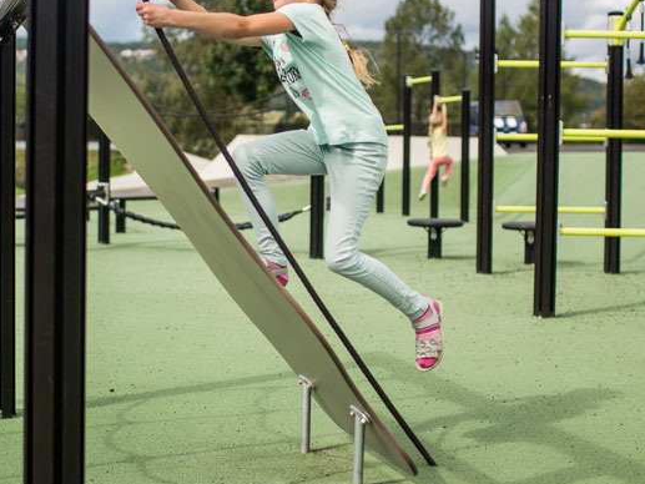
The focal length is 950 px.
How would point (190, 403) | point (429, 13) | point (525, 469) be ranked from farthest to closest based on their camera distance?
point (429, 13)
point (190, 403)
point (525, 469)

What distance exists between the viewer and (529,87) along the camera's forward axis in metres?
56.7

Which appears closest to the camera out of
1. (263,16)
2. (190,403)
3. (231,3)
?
(263,16)

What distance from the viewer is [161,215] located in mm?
15075

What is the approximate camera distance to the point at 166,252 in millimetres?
10223

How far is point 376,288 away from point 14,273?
1.50 meters

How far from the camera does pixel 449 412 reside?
13.6 feet

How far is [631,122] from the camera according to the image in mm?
61851

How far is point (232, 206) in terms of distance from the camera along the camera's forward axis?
16.4m

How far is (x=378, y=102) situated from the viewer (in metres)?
53.5

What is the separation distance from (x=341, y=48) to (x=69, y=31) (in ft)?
4.22

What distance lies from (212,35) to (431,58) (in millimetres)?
54772

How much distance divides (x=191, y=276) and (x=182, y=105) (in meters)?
32.9

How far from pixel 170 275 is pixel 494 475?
17.8ft

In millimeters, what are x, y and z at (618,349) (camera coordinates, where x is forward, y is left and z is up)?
(5473, -1635, -592)

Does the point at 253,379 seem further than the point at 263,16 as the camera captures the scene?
Yes

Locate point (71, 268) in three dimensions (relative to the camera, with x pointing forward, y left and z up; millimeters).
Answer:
(2178, 582, -62)

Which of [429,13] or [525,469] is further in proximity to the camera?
[429,13]

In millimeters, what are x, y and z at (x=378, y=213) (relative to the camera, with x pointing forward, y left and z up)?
(15462, -896, 462)

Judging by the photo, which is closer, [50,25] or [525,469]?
[50,25]

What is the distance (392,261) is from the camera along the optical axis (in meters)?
9.62

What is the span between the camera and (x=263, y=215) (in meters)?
3.18

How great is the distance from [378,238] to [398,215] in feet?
11.7
